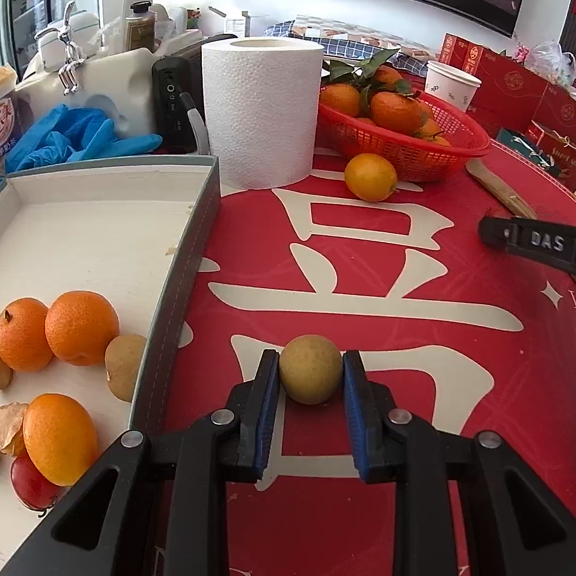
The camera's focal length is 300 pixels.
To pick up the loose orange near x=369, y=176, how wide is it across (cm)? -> 3.6 cm
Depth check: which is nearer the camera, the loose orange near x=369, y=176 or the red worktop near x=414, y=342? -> The red worktop is closer.
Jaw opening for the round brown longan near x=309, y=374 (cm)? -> That'd be about 2.3 cm.
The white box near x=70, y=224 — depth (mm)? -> Around 163 mm.
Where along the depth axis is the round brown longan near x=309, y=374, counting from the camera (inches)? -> Its depth is about 4.1 in.
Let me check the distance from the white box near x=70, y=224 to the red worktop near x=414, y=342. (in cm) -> Estimated: 23.6 cm.
